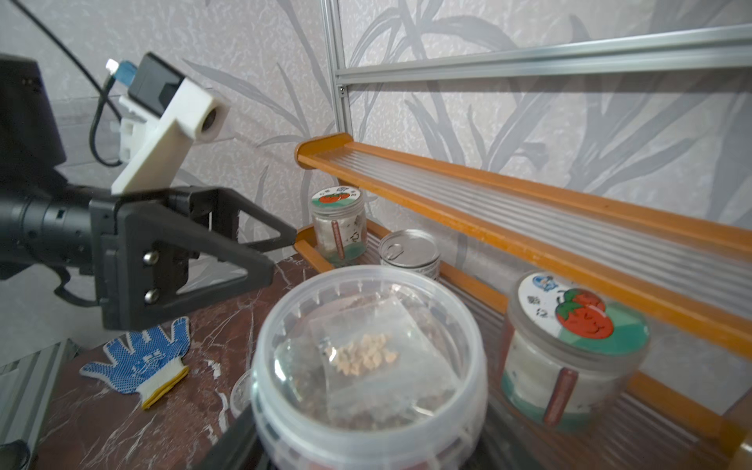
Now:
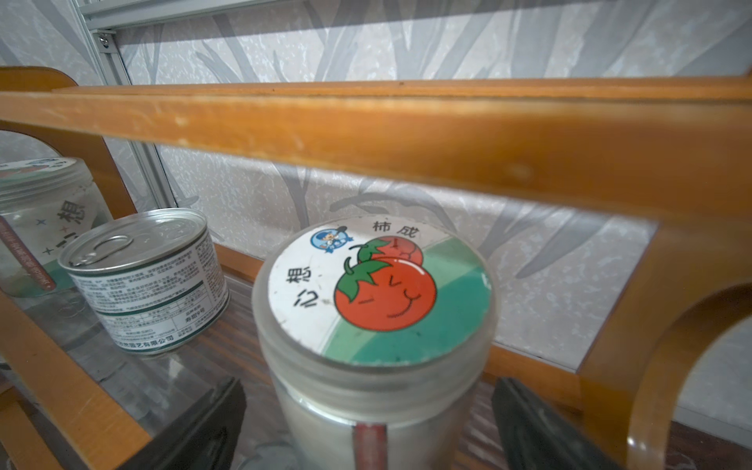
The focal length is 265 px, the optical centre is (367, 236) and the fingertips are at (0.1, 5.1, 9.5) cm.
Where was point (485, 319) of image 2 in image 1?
[642, 347]
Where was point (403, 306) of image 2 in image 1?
[594, 329]
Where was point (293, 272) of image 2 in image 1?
[530, 298]
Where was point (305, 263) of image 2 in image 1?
[535, 294]
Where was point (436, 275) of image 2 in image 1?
[613, 319]
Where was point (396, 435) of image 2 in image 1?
[582, 381]
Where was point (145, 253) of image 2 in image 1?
[414, 258]
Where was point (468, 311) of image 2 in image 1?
[632, 341]
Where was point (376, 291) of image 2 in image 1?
[578, 319]
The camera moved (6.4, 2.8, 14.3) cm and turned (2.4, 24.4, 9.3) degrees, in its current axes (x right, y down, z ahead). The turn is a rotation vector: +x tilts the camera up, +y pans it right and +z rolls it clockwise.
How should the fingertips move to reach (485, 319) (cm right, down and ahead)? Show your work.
In image 1: (642, 347)
Lens distortion: small, but non-square pixels can throw off triangulation
Depth by eye: about 7.7 cm
Right of the camera = (x - centre x) * depth / focal length = (485 - 367) * 7.7 / 265 = 3.4 cm
Down from the camera = (y - centre y) * depth / focal length = (319 - 236) * 7.7 / 265 = 2.4 cm
From the fingertips = (right, down, depth) - fingertips = (3.4, 2.4, 7.7) - (0.1, 5.1, 9.5) = (3.3, -2.7, -1.8) cm
Would the fingertips close on that exact spot? no
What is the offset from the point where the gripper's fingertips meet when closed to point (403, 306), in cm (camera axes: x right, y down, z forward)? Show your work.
In image 1: (594, 329)
Lens distortion: small
With the camera's turn undone = (594, 329) rotated by (-2.4, -24.4, -9.3) degrees = (455, 298)
Parallax in x = 455 - 403 = 52 px
Pixels from centre = 455 - 367 = 88 px
Depth = (focal length * move right - pixels from centre * move ahead) / parallax = (265 * 6.4 - 88 * 14.3) / 52 = (1696 - 1258.4) / 52 = 437.6 / 52 = 8.4 cm
Right of the camera = (x - centre x) * depth / focal length = (403 - 367) * 8.4 / 265 = 1.1 cm
Down from the camera = (y - centre y) * depth / focal length = (306 - 236) * 8.4 / 265 = 2.2 cm
From the fingertips = (right, down, depth) - fingertips = (1.1, 2.2, 8.4) - (0.1, 5.1, 9.5) = (1.0, -2.9, -1.1) cm
Would the fingertips close on that exact spot? no
